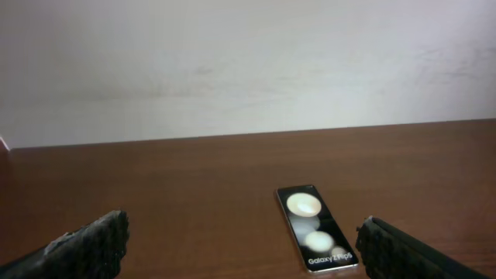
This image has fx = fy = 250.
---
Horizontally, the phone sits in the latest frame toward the right.
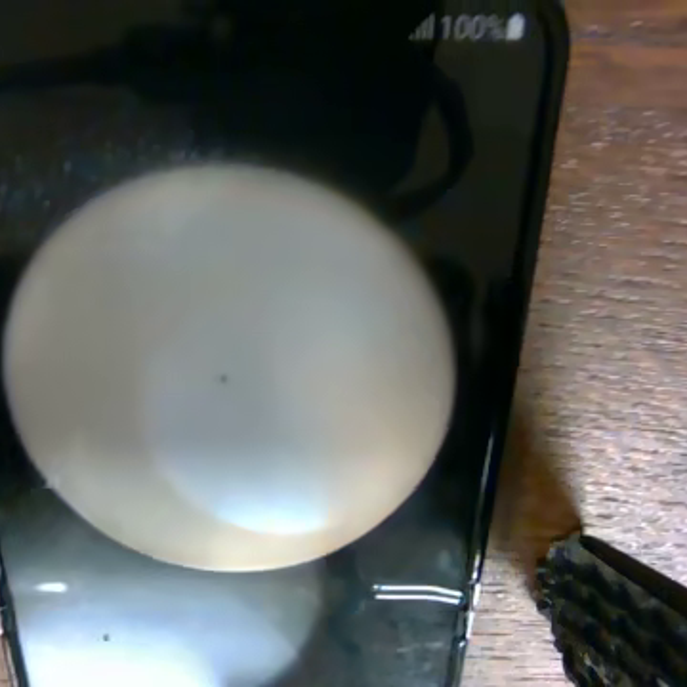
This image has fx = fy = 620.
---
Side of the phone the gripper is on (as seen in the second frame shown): right
